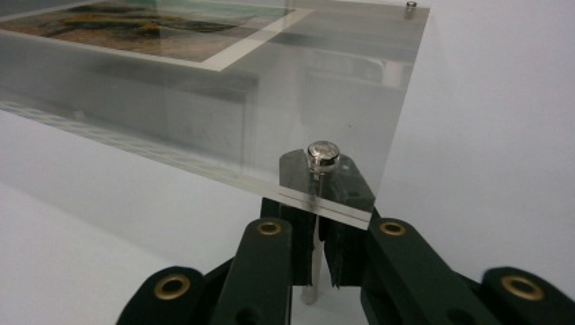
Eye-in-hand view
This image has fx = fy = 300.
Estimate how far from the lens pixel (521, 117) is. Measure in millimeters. approximately 162 millimeters
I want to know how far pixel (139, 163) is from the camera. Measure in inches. approximately 6.5 inches
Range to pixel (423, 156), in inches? approximately 5.9 inches
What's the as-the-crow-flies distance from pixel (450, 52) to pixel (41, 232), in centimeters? approximately 26.8 centimeters
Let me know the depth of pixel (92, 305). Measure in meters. approximately 0.119 meters
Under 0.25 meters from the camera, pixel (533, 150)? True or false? true
